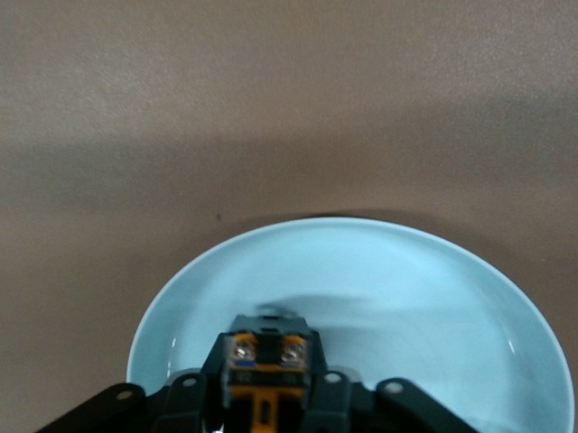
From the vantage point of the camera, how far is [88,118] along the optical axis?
0.144 meters

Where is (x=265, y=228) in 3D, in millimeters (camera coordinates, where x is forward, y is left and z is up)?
(129, 9, -3)

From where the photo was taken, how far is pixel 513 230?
136 mm

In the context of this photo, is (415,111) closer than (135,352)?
Yes

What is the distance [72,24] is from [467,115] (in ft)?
0.505

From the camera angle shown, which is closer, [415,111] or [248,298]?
[415,111]

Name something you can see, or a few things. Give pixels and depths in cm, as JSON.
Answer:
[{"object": "orange switch", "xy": [264, 372], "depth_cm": 10.9}, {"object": "blue plate", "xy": [433, 299], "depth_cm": 14.4}]

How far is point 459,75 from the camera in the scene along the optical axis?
124 millimetres

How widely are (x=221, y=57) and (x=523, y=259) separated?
0.142m

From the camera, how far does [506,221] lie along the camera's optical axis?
135 millimetres

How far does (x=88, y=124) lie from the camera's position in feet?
0.474

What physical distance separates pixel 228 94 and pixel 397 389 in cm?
11.9

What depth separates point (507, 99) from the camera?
124 mm

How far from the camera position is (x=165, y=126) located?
14.1 cm

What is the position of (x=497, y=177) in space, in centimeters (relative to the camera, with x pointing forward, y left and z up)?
(13.1, -7.8, 1.6)

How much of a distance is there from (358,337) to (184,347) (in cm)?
8.0

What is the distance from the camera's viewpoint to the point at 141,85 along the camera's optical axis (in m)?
0.138

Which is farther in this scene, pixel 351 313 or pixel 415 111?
pixel 351 313
